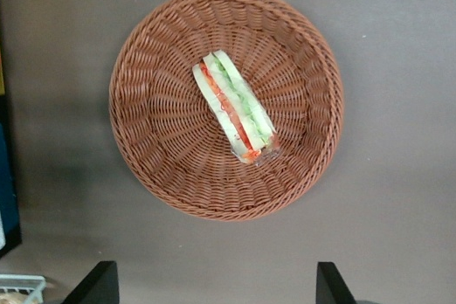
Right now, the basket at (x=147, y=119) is 348 mm from the gripper tips.
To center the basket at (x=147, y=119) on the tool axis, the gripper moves 122 mm to the left and 54 mm up.
